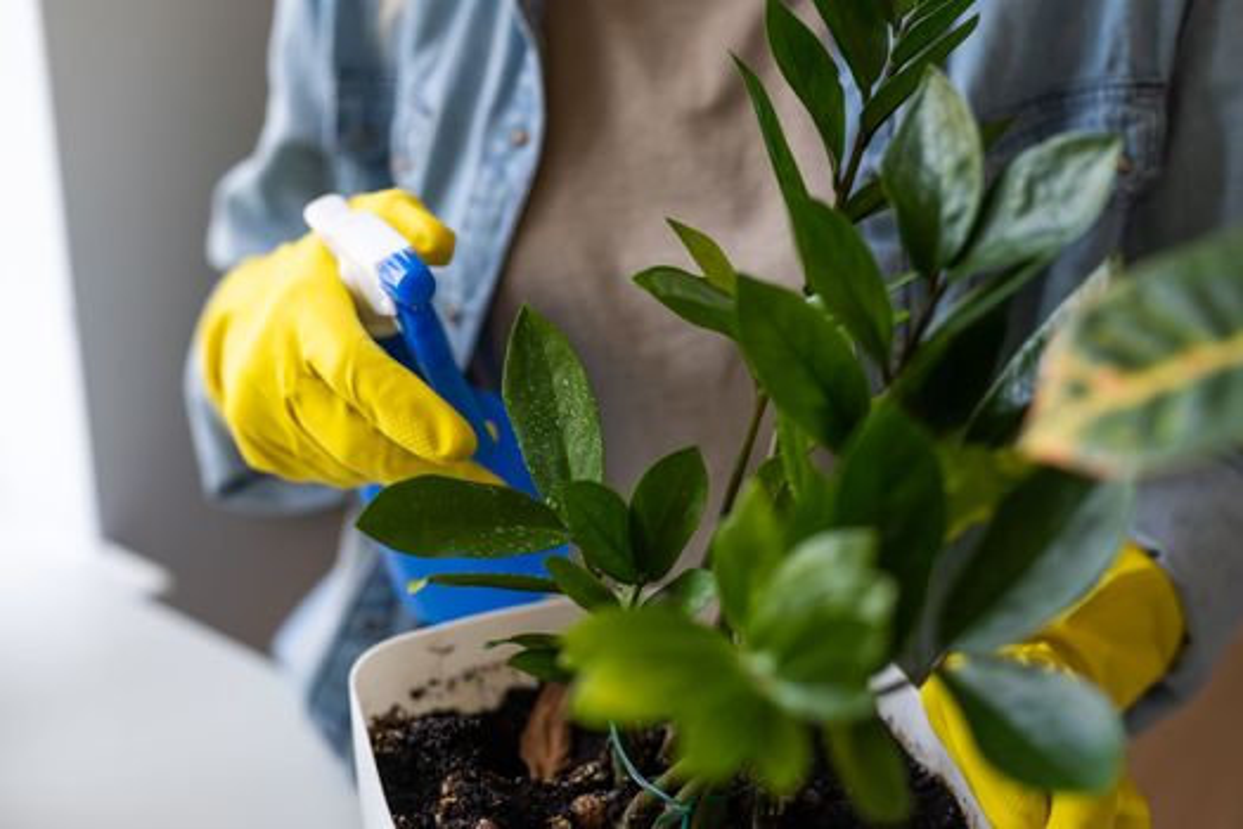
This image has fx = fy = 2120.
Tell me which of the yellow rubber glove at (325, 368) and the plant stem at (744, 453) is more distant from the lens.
The yellow rubber glove.

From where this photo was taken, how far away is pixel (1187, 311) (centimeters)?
47.9 cm.

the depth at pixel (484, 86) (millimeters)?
1064 mm.

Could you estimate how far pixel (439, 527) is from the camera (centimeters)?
64.3 cm.

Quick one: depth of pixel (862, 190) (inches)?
26.4 in.

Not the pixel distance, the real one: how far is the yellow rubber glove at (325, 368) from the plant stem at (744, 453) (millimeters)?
230 mm.

